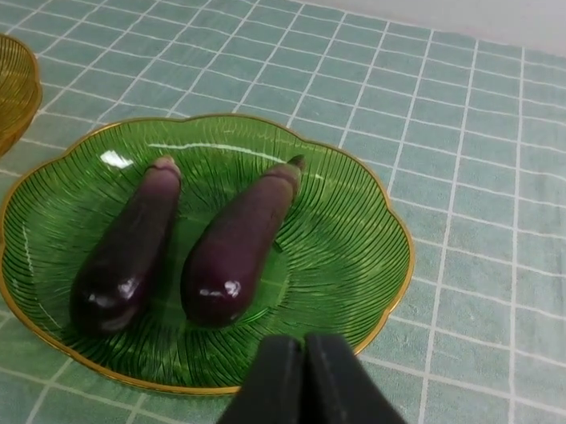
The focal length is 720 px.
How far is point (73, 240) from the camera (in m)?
0.468
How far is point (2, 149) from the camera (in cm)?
49.9
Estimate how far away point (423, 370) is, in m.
0.428
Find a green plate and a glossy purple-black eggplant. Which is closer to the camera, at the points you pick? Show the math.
Green plate: pixel (340, 260), depth ≈ 48.8 cm
Glossy purple-black eggplant: pixel (113, 286), depth ≈ 40.6 cm
Depths: 40.6 < 48.8
Closer: glossy purple-black eggplant
